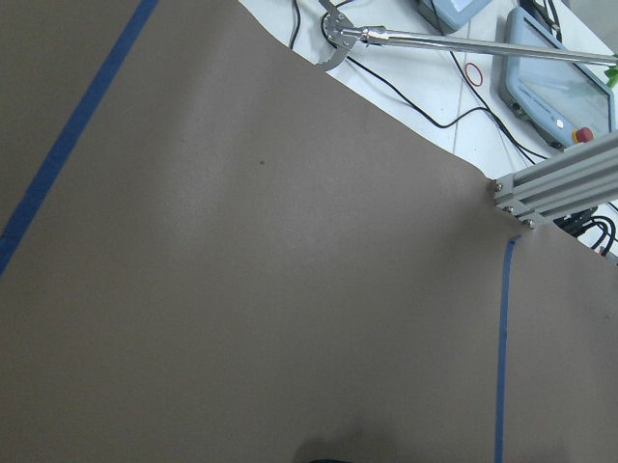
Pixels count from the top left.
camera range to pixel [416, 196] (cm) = 41.8
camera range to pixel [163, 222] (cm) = 29.2
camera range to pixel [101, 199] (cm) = 27.6
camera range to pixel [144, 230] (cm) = 28.4
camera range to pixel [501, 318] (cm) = 42.9
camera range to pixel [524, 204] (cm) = 45.7
